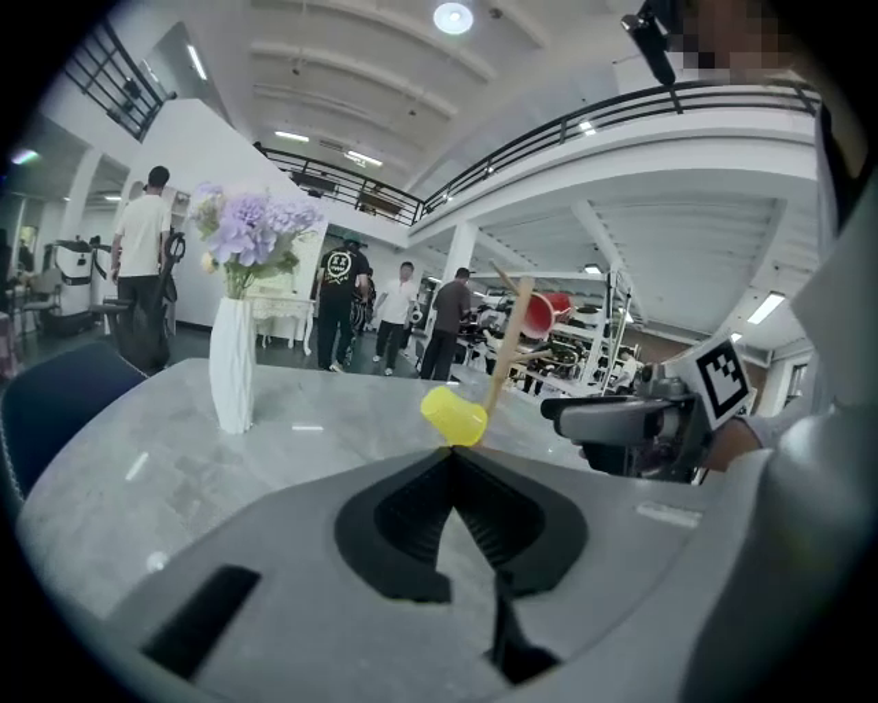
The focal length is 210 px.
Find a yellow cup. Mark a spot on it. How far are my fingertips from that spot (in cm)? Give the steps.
Where the fingertips would meet: at (458, 442), depth: about 11.0 cm
Yellow cup: at (461, 420), depth: about 26.9 cm
Forward = object depth - fingertip depth = 26.9 - 11.0 = 15.9 cm
Right of the fingertips: about 1.5 cm
Down from the fingertips: about 4.6 cm
Distance = sqrt(forward^2 + right^2 + down^2) = sqrt(15.9^2 + 1.5^2 + 4.6^2) = 16.6 cm
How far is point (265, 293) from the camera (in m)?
1.96
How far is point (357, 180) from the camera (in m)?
3.90
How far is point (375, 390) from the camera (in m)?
0.58
